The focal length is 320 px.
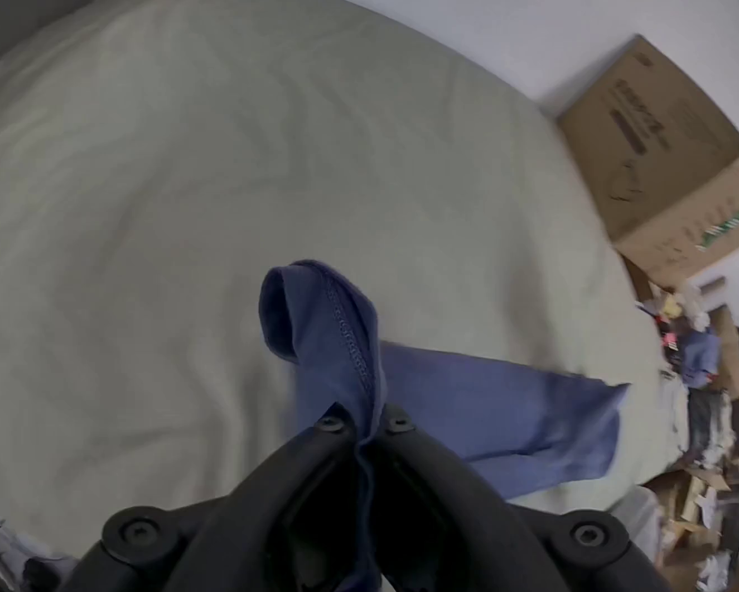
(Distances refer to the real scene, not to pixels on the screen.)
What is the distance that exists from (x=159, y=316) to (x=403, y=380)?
22.8 cm

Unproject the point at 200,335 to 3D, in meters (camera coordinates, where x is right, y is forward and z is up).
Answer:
(-0.142, 0.243, -0.036)

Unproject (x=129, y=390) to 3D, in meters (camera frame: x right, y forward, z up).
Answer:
(-0.192, 0.201, -0.081)

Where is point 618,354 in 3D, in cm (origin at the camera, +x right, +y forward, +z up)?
(51.9, 52.4, -13.4)

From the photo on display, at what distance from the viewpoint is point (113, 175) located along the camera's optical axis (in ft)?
0.807

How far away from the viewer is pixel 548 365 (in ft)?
1.347

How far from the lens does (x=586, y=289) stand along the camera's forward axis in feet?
1.759

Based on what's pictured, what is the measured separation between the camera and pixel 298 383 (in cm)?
26.3

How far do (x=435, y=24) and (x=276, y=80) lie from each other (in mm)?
691

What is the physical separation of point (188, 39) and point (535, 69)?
103.9 centimetres

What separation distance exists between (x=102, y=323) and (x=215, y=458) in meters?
0.147

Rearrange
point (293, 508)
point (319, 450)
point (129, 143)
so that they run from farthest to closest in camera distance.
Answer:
point (129, 143) > point (319, 450) > point (293, 508)

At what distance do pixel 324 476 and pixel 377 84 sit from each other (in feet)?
1.950

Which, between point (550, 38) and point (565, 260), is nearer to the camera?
point (565, 260)

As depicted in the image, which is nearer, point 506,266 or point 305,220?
point 305,220

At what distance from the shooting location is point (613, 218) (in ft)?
2.262

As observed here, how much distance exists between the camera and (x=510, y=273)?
1.439 ft

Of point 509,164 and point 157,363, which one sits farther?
point 509,164

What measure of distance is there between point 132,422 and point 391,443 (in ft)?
0.750

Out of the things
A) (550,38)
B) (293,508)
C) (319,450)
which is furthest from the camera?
(550,38)

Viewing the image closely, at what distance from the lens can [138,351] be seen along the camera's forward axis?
0.704 feet

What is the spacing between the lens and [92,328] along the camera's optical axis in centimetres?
20.0

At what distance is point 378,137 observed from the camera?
16.76 inches
